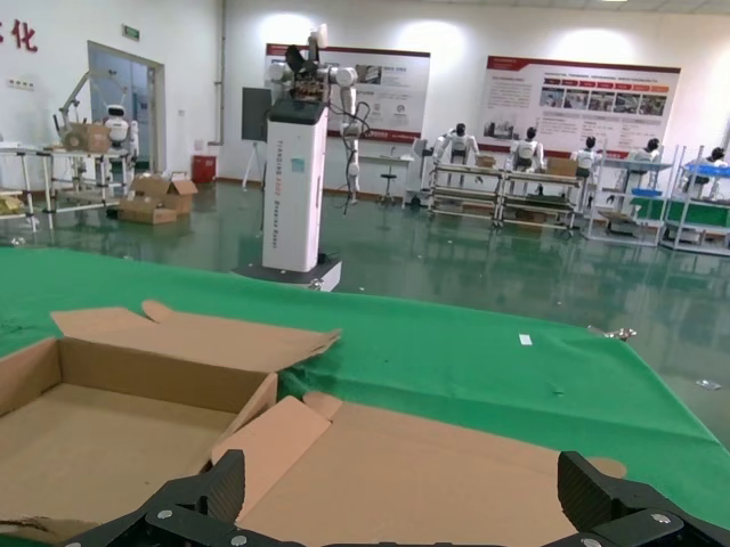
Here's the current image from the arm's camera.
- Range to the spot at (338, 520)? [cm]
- roughly 32.2 centimeters
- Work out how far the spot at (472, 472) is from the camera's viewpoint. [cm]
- roughly 39.9 centimeters
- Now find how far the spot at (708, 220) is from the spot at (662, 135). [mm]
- roughly 1438 millimeters
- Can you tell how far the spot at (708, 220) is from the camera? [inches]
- roughly 192.3 inches
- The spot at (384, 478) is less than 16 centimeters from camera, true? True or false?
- false
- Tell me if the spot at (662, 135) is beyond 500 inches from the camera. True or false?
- false
